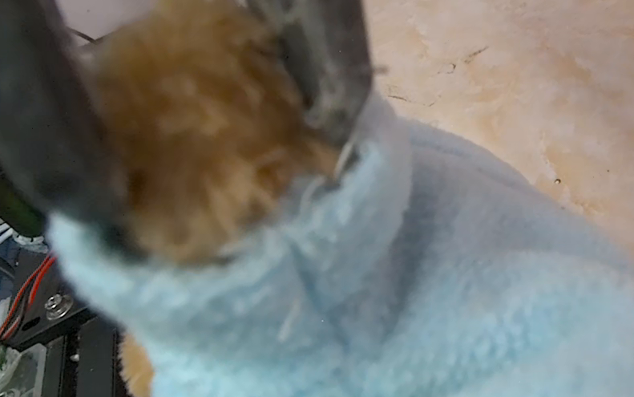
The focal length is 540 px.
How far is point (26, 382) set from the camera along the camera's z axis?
0.343 meters

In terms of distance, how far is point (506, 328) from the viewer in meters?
0.061

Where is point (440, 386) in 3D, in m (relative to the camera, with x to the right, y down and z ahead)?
(0.014, 0.020, 0.060)

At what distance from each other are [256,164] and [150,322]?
0.057 feet

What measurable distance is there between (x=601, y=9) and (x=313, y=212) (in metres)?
0.393

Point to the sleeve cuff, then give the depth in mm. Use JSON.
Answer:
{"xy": [346, 196], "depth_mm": 59}

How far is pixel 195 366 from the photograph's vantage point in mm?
62

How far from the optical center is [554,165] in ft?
0.937

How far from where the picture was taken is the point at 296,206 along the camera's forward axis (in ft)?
0.190

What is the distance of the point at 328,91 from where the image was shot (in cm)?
5.7

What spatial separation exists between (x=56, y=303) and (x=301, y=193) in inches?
13.27

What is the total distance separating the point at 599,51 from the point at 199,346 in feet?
1.171

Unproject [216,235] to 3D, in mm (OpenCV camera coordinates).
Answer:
(-9, 3, 57)

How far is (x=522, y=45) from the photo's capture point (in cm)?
37.1

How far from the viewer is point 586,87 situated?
0.315m
